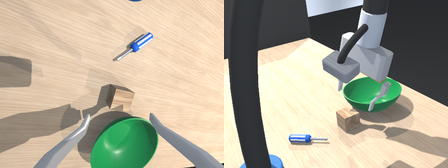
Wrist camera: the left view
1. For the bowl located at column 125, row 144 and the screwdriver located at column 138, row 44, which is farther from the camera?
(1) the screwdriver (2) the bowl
2
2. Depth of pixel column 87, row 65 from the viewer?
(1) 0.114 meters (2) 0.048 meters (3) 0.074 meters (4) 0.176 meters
4
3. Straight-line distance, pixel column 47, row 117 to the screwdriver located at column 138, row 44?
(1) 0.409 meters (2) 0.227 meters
2
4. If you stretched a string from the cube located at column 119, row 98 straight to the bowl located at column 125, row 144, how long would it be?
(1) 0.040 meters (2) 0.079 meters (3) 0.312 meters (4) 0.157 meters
4
